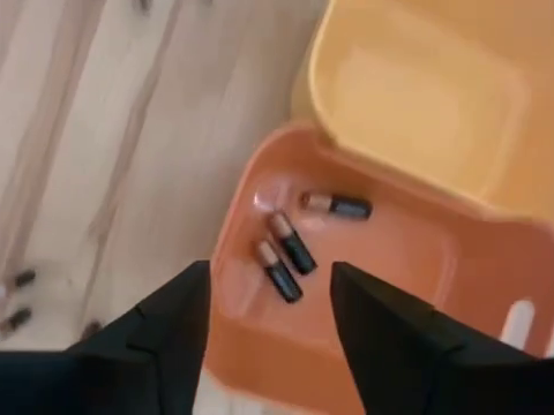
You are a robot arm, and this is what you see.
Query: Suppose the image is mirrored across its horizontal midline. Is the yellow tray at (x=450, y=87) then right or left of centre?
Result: right
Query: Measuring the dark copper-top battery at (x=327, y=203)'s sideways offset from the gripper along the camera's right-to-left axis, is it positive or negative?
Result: negative
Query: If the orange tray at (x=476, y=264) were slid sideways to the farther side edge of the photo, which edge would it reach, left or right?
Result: left
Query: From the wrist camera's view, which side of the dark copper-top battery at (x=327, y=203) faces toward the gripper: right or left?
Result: left
